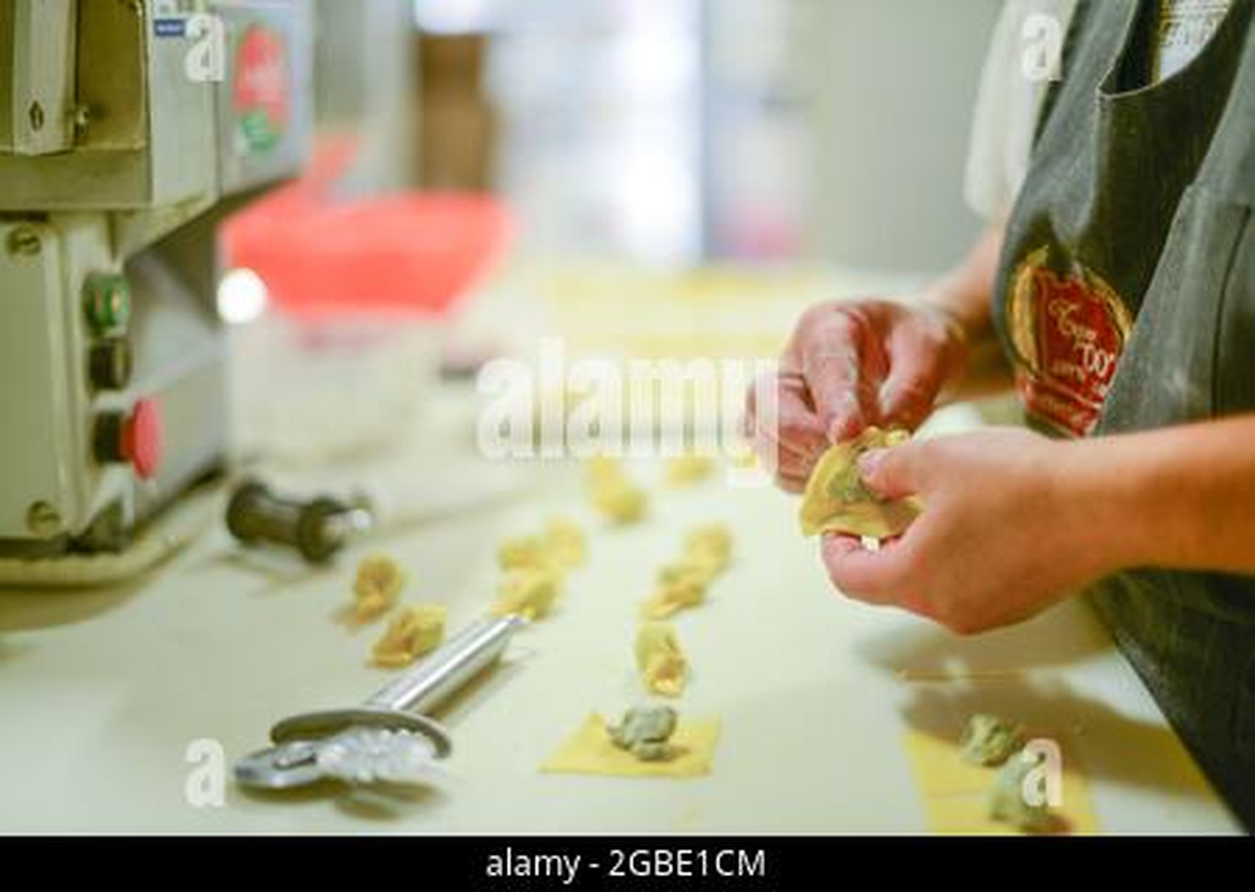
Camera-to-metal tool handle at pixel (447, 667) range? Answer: approximately 1089 millimetres
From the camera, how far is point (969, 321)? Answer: approximately 1291 millimetres
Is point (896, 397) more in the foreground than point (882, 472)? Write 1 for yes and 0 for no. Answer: 0
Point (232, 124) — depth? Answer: approximately 1278 millimetres
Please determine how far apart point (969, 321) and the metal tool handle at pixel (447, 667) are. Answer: approximately 373 millimetres
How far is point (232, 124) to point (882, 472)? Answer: approximately 445 millimetres
